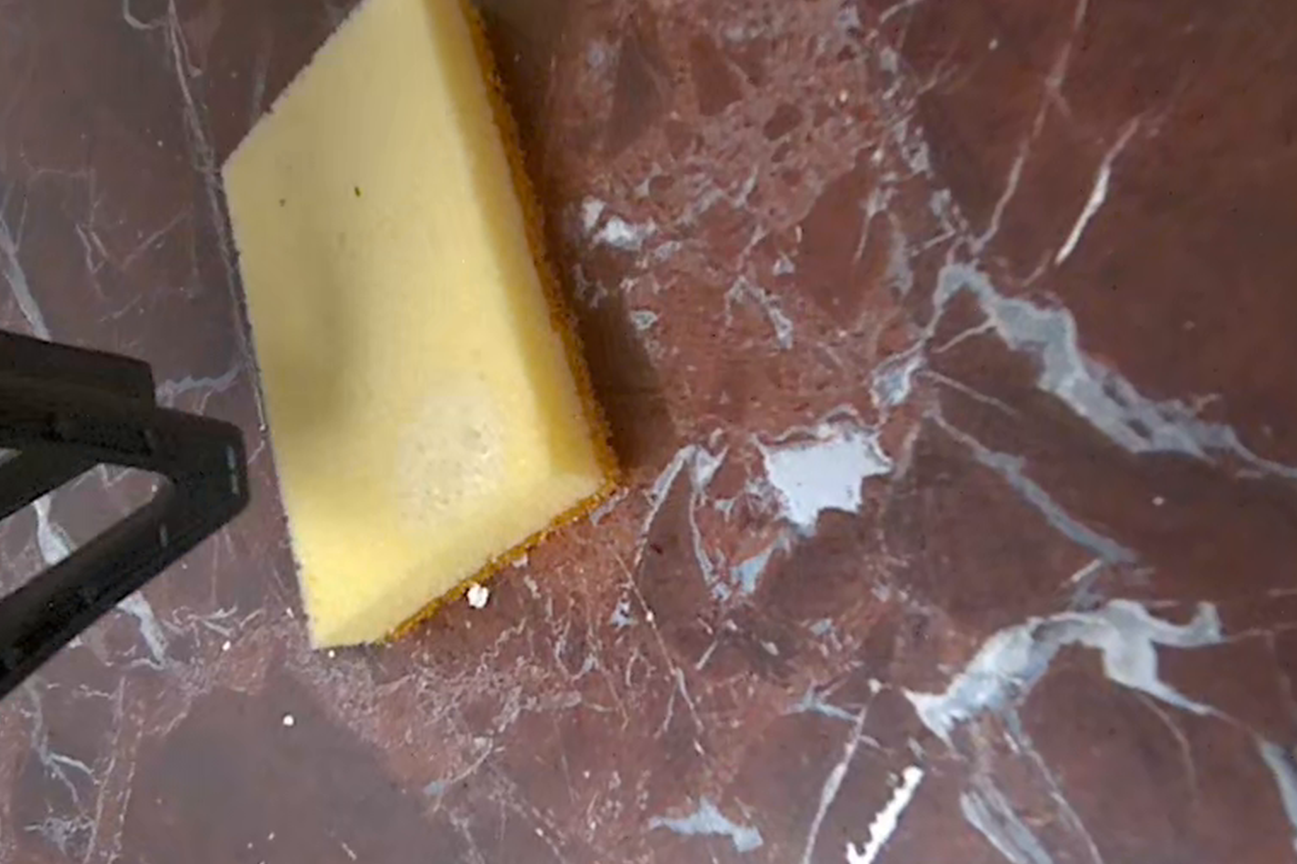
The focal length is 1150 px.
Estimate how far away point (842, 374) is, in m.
0.184
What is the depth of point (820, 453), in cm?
18.5
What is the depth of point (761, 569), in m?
0.190
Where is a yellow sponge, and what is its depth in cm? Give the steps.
Location: (422, 367)
Edge pixels: (344, 24), (469, 581)
Apparent size = sqrt((469 - 344)^2 + (581 - 24)^2) = 571 px
True size ≈ 11.5 cm
Depth = focal length * true size / apparent size = 1150 * 11.5 / 571 = 23.2 cm
